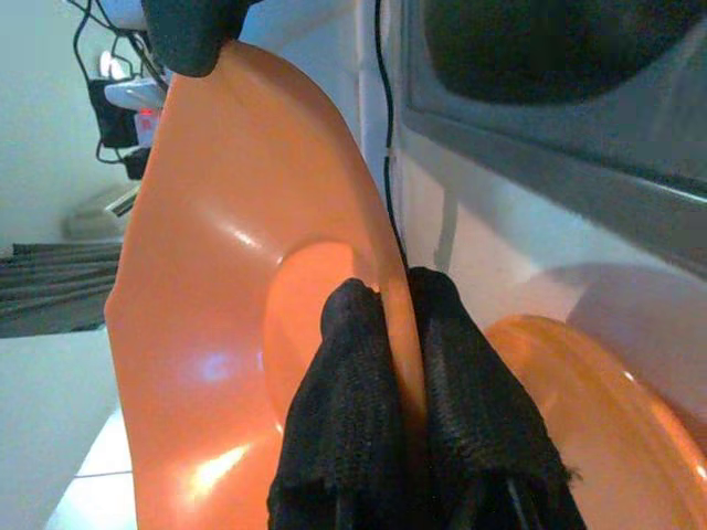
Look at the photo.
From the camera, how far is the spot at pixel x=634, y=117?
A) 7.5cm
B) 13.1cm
B
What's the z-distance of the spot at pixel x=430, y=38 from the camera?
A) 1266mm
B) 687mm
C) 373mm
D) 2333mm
C
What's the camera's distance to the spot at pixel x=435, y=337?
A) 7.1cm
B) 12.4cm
A
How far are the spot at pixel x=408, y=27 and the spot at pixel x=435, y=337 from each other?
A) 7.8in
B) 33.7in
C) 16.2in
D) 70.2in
C
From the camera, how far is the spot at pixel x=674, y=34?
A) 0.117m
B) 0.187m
A
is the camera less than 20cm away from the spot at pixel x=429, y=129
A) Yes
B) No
B
